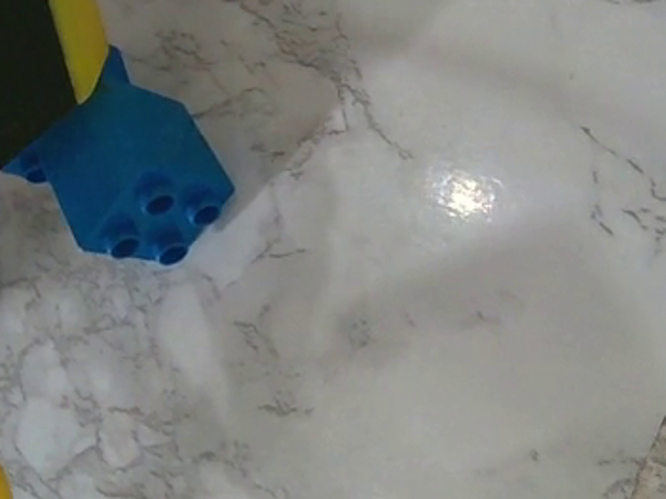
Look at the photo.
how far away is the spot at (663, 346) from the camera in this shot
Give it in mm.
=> 138 mm.
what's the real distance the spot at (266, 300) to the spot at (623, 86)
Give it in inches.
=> 4.1 in.
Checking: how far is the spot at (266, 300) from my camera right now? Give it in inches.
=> 7.8 in.
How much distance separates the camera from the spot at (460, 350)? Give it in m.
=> 0.163 m.
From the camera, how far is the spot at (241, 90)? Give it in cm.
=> 21.4 cm.
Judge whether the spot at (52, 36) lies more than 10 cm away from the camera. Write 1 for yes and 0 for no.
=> 1
